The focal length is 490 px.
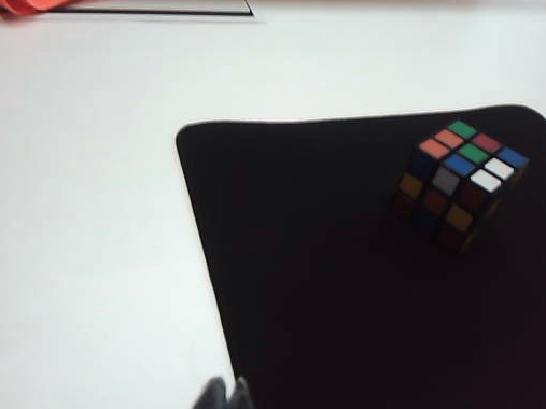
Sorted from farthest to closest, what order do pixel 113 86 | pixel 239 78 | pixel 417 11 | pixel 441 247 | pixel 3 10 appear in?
pixel 417 11
pixel 3 10
pixel 239 78
pixel 113 86
pixel 441 247

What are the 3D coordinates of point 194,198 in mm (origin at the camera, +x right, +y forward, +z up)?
(-56, 345, 4)

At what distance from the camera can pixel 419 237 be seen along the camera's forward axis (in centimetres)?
34.7

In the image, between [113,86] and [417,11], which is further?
[417,11]

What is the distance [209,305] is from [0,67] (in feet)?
0.997

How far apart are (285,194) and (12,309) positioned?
18.8 cm

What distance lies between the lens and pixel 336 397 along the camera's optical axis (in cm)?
25.4

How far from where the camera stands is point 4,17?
493mm

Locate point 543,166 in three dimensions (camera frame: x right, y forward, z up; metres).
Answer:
(0.237, 0.430, 0.034)

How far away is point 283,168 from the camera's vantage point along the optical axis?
1.252 feet

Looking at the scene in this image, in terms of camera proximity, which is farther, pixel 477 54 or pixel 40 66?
pixel 477 54

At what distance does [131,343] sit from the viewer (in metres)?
0.263

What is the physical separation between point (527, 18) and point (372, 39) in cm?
27.8

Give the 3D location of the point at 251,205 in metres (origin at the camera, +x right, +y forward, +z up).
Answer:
(-0.015, 0.347, 0.000)

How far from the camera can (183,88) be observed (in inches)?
17.56

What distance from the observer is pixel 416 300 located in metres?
0.306

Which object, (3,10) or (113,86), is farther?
(3,10)

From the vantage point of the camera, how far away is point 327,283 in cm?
30.7

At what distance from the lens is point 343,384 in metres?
0.260

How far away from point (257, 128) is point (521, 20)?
0.486 metres

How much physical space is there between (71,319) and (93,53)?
0.293 meters

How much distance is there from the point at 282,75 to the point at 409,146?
0.484 feet

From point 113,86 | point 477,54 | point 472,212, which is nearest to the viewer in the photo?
point 472,212
